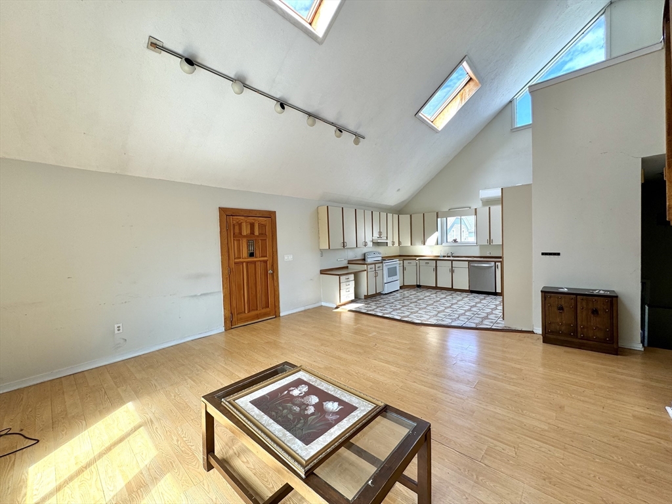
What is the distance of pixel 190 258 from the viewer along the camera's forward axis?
381 cm

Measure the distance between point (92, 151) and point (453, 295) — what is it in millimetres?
6964

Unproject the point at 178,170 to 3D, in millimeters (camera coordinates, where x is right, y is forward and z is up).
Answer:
(-2186, 3533, 1137)

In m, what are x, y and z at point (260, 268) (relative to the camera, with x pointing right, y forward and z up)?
(-1.40, 4.70, -0.31)

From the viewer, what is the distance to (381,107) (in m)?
4.00

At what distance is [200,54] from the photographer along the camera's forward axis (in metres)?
2.42

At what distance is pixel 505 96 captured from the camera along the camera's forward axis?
18.7 feet

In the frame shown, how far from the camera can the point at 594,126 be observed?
122 inches

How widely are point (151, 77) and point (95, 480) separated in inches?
126

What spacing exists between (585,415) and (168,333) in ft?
15.0

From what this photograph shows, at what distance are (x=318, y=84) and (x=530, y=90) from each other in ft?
9.48

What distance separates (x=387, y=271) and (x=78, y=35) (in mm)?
6234

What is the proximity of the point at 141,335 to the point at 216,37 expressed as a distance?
356 centimetres

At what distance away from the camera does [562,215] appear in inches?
130

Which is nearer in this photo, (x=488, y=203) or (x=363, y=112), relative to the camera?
(x=363, y=112)

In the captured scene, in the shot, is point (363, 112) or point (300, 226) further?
point (300, 226)

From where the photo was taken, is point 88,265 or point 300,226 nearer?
point 88,265

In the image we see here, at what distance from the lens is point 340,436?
3.76 feet

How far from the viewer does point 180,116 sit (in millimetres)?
2891

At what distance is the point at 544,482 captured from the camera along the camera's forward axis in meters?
1.39

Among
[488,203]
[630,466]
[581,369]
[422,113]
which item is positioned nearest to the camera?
[630,466]

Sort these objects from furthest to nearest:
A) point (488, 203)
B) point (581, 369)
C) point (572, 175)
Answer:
point (488, 203) → point (572, 175) → point (581, 369)

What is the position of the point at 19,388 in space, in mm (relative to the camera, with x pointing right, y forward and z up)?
(-3212, 2576, -1381)
